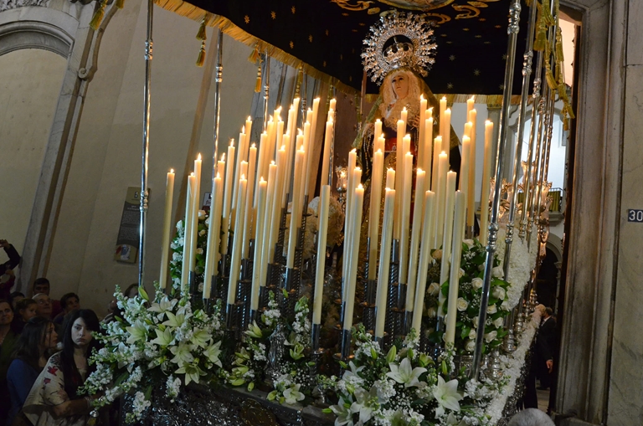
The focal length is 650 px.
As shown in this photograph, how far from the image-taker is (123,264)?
606 centimetres

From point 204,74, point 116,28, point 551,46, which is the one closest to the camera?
point 551,46

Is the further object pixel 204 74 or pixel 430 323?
pixel 204 74

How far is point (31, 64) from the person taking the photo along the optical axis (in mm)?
8662

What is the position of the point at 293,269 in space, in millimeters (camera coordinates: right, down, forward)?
(-110, 220, 2564)

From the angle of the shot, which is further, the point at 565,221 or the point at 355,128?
the point at 355,128

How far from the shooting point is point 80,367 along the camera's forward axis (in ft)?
10.4

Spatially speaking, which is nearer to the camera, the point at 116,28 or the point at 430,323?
the point at 430,323

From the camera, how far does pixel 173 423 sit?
2.43m

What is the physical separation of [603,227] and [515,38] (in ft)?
5.94

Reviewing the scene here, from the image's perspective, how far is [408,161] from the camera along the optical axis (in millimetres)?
2357

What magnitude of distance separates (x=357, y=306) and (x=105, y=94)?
4951 millimetres

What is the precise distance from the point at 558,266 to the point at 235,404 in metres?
10.3

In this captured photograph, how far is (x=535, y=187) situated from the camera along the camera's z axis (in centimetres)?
322

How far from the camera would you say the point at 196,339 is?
2.37m

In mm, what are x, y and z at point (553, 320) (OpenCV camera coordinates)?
(1849, 853, 5209)

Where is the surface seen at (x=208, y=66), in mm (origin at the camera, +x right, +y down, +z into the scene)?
(-1021, -1319, 5879)

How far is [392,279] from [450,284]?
29cm

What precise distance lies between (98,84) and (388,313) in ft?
18.6

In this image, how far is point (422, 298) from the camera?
7.16ft

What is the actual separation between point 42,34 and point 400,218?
23.9ft

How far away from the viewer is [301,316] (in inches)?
91.0

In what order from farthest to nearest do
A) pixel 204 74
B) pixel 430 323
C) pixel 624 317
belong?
pixel 204 74 > pixel 624 317 > pixel 430 323
